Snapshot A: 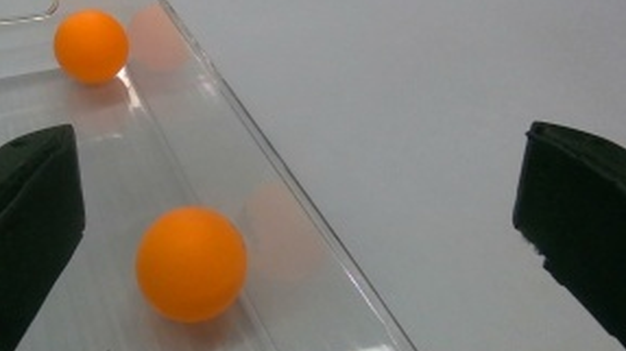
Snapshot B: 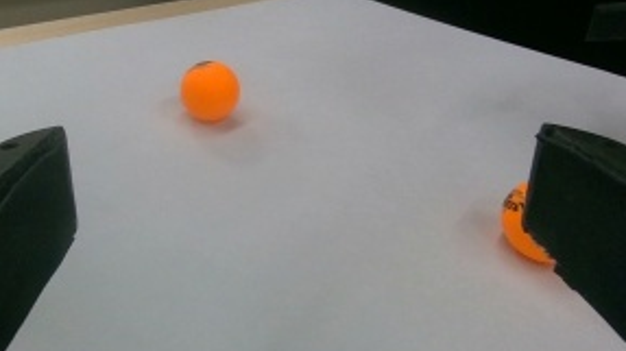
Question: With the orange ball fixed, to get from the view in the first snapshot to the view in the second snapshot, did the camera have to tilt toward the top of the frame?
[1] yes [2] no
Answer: 2

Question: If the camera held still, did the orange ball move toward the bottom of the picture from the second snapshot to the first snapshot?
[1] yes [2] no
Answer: 1

